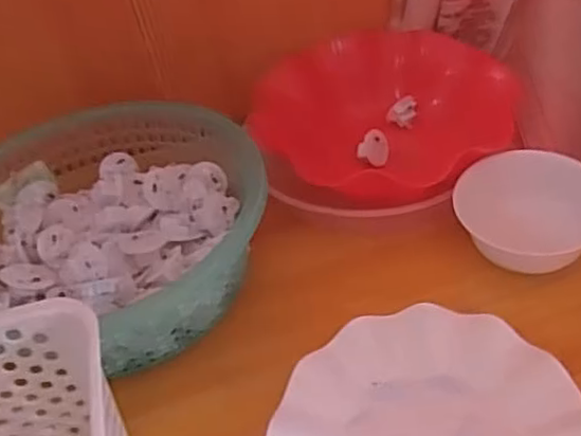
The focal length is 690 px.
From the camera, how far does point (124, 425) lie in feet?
1.509

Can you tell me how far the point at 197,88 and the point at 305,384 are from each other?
12.43 inches

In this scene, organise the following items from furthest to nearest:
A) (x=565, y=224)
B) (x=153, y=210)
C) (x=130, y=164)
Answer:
(x=130, y=164) → (x=153, y=210) → (x=565, y=224)

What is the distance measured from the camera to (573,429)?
1.282ft

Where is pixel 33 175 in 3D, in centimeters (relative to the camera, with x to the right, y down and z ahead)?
(-20.5, -3.5, 59.7)

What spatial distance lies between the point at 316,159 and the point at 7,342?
1.043 feet

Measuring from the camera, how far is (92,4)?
0.604 meters

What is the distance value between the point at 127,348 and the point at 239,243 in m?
0.098

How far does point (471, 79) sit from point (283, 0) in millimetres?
188

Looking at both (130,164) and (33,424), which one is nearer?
(33,424)

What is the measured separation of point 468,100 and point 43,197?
37.2cm

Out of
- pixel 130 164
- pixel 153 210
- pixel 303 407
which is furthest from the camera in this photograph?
pixel 130 164

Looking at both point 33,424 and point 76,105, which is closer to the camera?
point 33,424

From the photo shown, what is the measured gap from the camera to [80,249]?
492 mm

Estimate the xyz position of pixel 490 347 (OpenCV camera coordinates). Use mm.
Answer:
(132, 86, 444)

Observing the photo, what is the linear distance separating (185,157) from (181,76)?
0.300 feet

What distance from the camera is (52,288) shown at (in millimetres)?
489

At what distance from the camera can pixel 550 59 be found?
70.0cm

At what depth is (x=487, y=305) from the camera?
510mm

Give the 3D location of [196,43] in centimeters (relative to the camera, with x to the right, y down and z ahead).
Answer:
(-8.1, -15.4, 62.7)

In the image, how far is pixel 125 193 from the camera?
1.818 ft

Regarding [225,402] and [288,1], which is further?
[288,1]

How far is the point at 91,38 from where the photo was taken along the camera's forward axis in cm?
62.0
